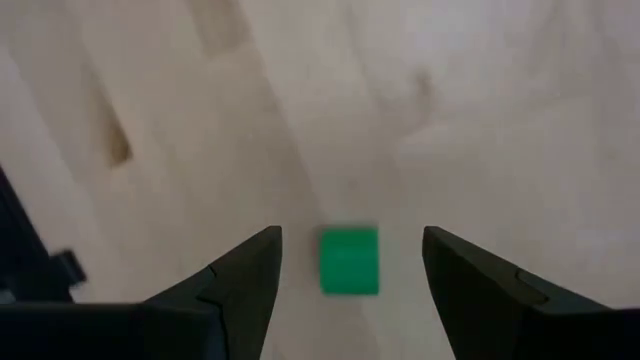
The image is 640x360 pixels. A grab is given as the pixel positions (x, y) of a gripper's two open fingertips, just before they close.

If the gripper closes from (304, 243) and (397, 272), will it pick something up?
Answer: Yes

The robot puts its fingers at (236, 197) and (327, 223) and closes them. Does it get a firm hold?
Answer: No

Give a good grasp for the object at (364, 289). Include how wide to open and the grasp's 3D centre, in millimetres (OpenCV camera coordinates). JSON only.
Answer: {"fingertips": [[304, 256], [397, 260]], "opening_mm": 53, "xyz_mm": [16, 42, 182]}

